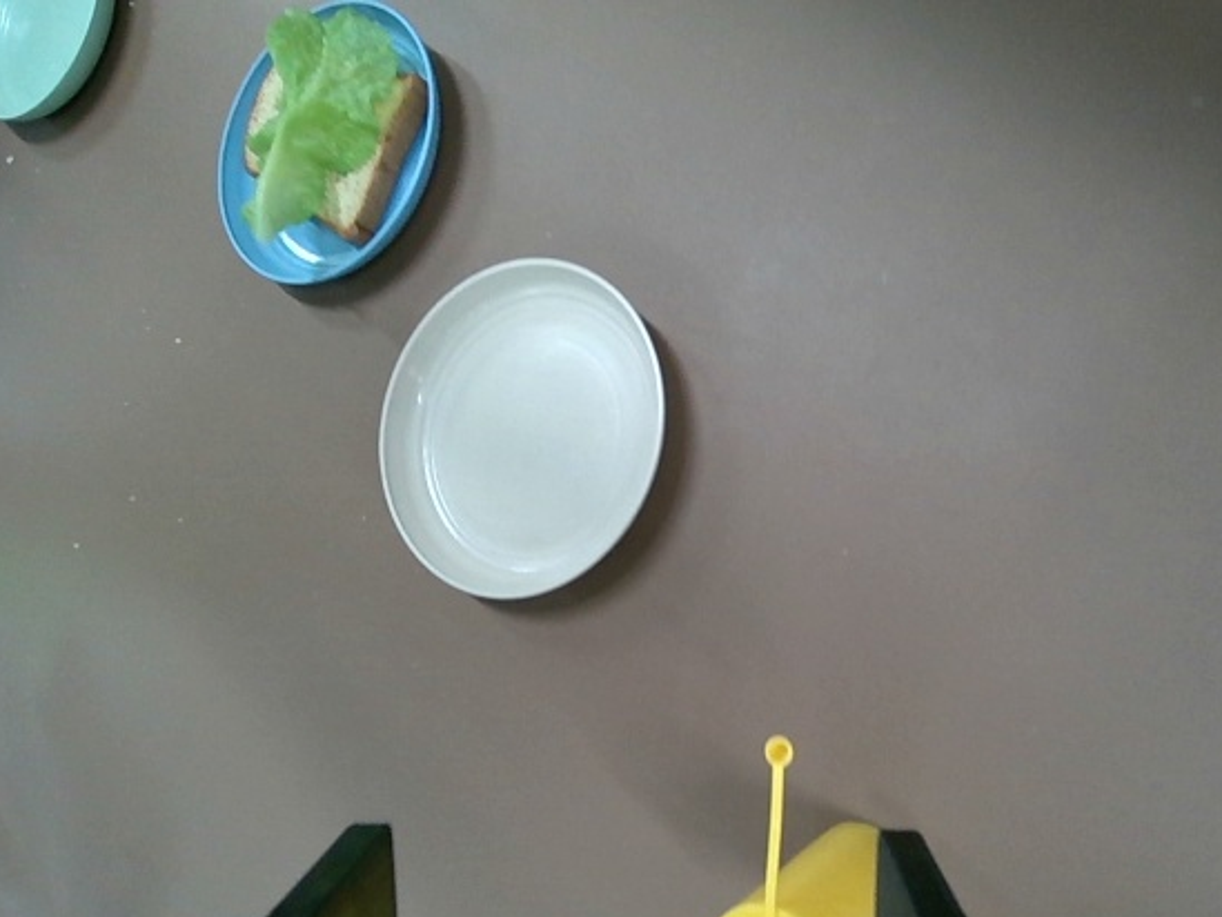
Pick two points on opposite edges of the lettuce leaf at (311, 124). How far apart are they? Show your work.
Real span ≈ 7.1 cm
Opposite edges: (271, 118), (379, 136)
Span in pixels = √((379 - 271)² + (136 - 118)²) = 109 px
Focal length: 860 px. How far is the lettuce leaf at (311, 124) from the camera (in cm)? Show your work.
Depth = focal length × real span / span in pixels = 860 × 7.1 / 109 = 56.0 cm
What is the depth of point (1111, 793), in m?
0.381
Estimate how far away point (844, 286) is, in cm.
45.2
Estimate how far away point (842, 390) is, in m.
0.448
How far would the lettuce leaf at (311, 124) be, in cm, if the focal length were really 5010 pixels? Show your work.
Depth = focal length × real span / span in pixels = 5010 × 7.1 / 109 = 326.3 cm
